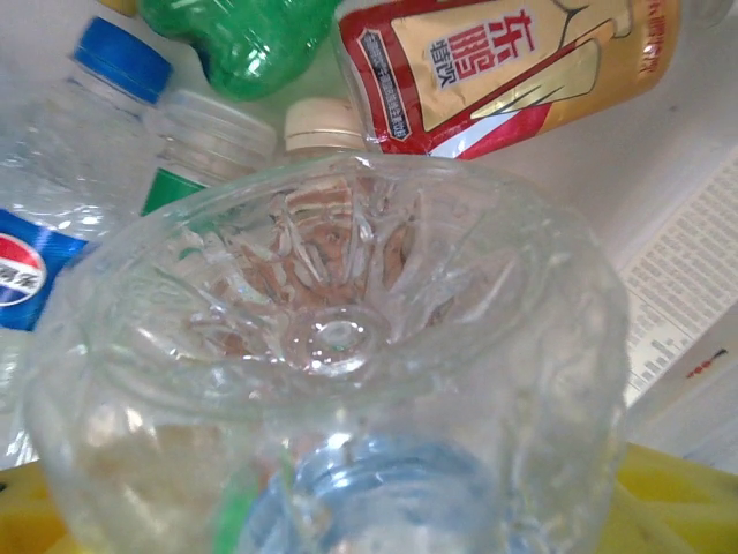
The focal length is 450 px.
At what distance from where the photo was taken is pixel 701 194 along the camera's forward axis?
12.9 centimetres

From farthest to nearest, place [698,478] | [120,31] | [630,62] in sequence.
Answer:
1. [120,31]
2. [630,62]
3. [698,478]

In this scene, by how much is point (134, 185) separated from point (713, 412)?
25.9cm

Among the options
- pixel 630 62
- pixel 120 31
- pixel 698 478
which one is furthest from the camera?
pixel 120 31

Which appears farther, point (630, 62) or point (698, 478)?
point (630, 62)

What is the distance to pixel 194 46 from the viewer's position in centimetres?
14.8

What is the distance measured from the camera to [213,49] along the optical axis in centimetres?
14.4

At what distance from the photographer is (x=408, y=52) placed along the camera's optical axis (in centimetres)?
12.7

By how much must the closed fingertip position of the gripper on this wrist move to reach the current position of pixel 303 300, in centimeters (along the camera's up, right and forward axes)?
(2.5, -2.4, 6.9)

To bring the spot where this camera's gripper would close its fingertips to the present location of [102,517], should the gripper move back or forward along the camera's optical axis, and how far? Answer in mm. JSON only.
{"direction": "back", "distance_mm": 37}

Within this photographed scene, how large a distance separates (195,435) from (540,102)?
0.126 metres

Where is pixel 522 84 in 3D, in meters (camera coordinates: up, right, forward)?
(0.055, 0.045, 0.129)

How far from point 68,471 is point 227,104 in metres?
0.129

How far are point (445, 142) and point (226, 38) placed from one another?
76mm

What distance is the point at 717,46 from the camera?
169 mm

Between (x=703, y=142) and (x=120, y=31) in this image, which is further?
(x=120, y=31)

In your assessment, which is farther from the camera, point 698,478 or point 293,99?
point 293,99

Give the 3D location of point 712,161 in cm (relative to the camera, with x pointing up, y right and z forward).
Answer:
(3.3, 9.8, 12.8)

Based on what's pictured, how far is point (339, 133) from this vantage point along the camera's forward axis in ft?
0.522

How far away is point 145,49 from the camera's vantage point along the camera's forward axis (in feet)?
0.530

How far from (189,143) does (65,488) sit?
0.402 feet

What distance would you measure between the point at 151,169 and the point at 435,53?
0.103 meters

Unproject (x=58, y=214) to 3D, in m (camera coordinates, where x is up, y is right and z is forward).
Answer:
(0.022, -0.109, 0.158)

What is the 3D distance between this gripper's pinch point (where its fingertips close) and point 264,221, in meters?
0.098

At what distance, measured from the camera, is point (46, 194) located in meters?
0.158

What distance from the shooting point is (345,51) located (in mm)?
131

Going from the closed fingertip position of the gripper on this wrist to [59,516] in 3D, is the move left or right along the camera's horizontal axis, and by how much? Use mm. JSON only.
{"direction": "left", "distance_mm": 41}
